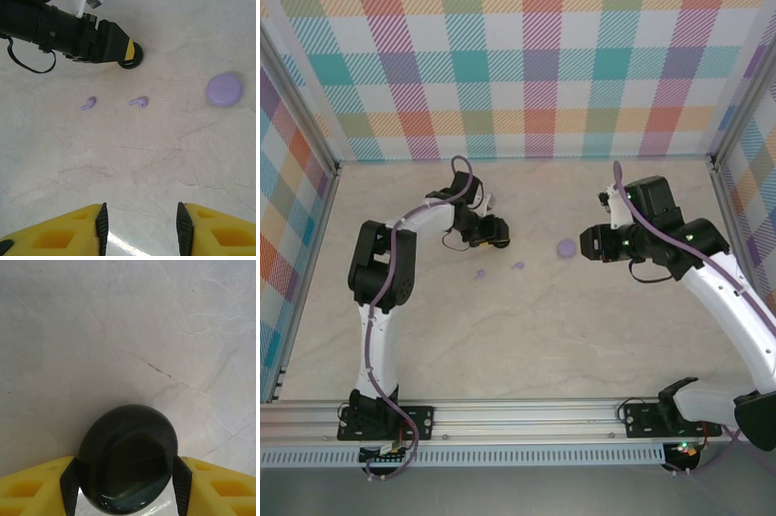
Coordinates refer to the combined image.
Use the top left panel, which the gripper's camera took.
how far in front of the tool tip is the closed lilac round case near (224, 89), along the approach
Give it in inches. 9.7 inches.
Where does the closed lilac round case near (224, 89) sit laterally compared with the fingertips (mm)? Right by 120 millimetres.
